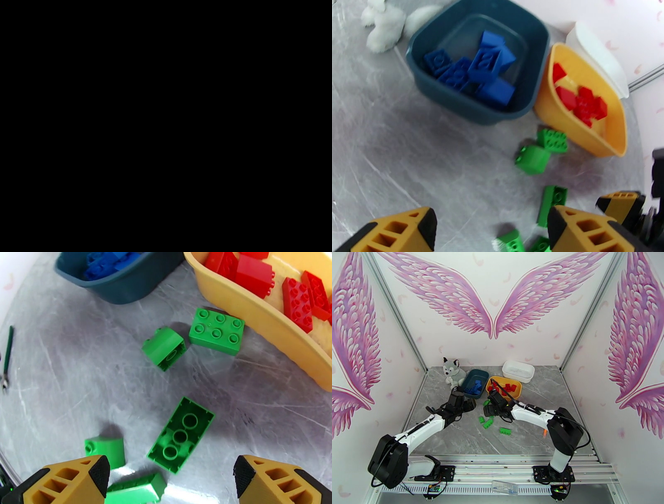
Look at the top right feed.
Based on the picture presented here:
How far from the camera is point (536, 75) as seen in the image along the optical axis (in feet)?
0.717

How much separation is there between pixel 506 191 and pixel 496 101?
0.119 meters

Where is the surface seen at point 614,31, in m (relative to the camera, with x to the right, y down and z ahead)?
(0.387, -0.313, 0.371)

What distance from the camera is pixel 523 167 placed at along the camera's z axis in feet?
0.755

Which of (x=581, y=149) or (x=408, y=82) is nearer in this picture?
(x=408, y=82)

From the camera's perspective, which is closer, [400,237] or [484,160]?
[400,237]

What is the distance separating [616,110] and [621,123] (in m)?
0.039

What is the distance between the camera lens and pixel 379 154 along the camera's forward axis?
6.72 inches

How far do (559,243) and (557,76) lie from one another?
291mm

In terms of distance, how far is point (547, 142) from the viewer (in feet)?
0.811

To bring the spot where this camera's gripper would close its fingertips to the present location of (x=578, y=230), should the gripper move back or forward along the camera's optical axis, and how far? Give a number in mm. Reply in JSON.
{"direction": "back", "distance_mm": 31}

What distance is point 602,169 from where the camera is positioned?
323 mm

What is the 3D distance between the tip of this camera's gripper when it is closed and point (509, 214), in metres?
0.141

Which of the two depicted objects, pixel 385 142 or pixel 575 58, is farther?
pixel 575 58

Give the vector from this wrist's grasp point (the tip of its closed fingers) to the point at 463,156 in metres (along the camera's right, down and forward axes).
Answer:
(-0.039, -0.016, 0.123)

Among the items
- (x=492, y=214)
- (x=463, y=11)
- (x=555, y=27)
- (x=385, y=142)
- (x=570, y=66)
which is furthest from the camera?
(x=555, y=27)

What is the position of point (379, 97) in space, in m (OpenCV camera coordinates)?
(-0.149, -0.043, 0.187)

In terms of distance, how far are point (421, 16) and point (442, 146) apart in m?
0.191

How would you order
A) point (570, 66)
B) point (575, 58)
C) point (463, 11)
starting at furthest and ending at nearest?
1. point (570, 66)
2. point (575, 58)
3. point (463, 11)

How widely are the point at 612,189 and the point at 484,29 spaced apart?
1.489ft

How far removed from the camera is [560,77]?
0.985ft

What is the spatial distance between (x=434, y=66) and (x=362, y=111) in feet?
0.373

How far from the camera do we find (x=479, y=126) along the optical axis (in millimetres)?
234

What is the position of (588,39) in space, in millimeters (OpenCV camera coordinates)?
(293, -275, 411)

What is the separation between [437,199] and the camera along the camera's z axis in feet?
0.606

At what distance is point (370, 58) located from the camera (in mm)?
191

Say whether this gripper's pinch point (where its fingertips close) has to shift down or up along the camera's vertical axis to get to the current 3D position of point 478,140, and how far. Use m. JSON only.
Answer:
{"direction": "up", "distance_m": 0.036}
